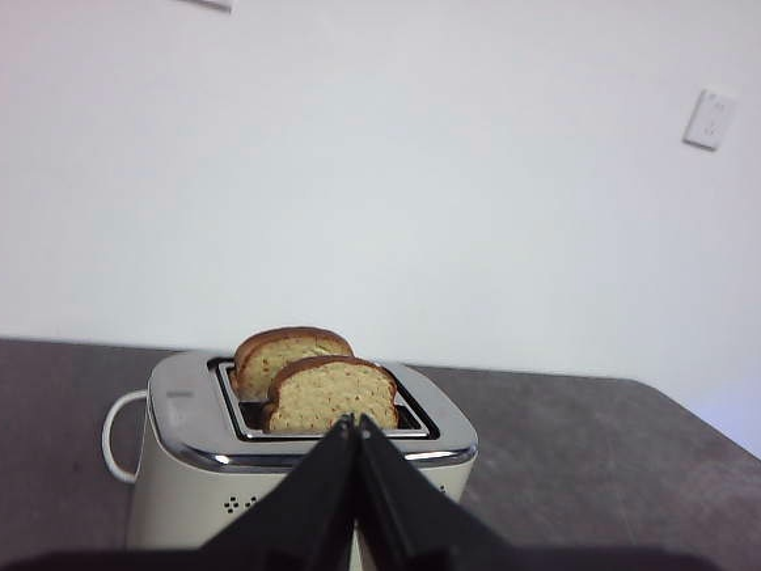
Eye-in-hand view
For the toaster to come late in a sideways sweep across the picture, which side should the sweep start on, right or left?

Right

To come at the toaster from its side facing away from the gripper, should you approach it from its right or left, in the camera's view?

Left

